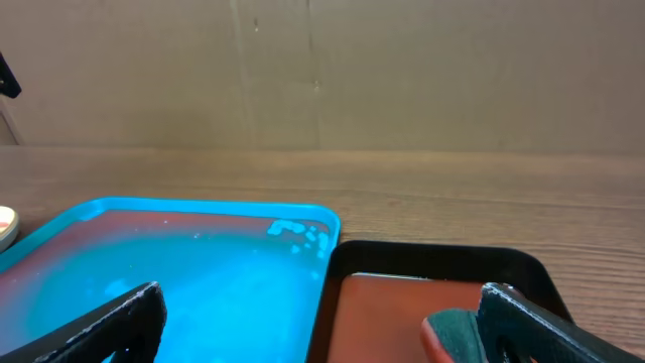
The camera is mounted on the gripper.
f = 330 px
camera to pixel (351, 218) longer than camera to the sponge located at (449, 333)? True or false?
True
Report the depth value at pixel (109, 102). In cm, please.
73.4 centimeters
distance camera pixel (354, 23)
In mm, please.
542 millimeters
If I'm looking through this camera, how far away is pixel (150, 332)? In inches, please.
3.5 inches
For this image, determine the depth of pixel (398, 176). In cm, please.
52.3 centimeters
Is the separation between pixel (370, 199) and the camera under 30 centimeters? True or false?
False
